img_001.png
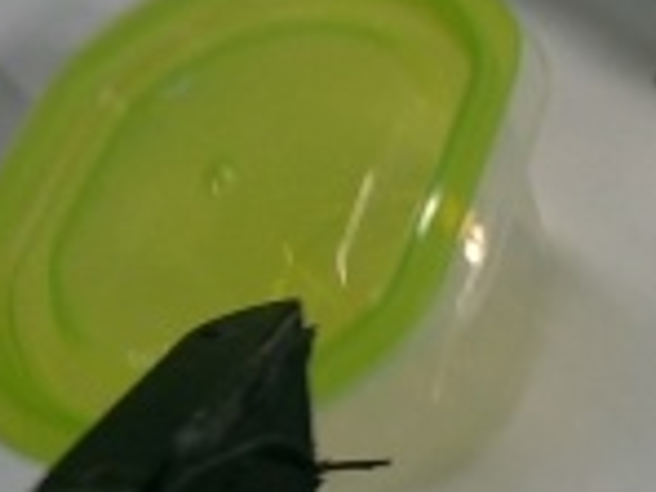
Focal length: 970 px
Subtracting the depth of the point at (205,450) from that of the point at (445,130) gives 77 millimetres.
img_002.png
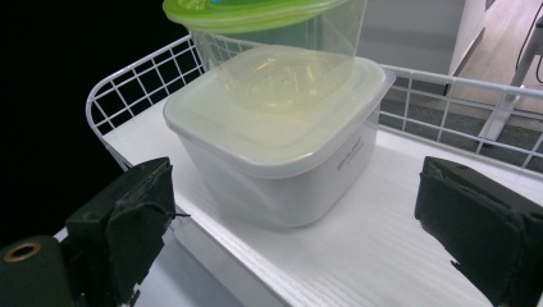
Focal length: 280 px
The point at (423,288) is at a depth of 135 millimetres.
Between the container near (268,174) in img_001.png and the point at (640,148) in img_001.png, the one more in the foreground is the container near (268,174) in img_001.png.
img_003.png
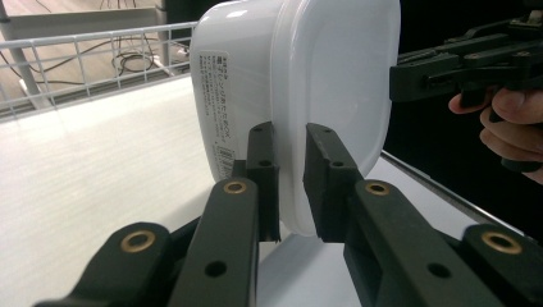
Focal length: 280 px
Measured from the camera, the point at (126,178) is 419 millimetres away.
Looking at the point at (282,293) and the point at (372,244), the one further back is the point at (282,293).
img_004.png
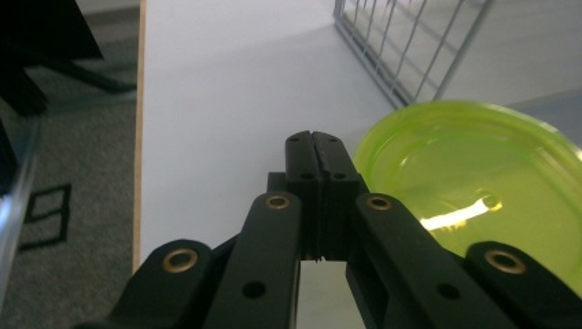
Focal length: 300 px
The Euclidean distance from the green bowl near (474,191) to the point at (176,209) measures 163 millimetres.
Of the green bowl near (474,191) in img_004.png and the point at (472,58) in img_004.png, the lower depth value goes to the green bowl near (474,191) in img_004.png.
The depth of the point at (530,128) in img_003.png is 200 millimetres.
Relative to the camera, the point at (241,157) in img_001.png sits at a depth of 173 millimetres.
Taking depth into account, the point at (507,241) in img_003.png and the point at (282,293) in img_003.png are 327 millimetres apart.
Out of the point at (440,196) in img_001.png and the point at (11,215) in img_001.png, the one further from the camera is the point at (11,215) in img_001.png.
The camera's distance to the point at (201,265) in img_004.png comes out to 59 millimetres.
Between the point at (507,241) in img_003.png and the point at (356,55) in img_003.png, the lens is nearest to the point at (507,241) in img_003.png.
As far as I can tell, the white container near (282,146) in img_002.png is 135 millimetres from the camera.
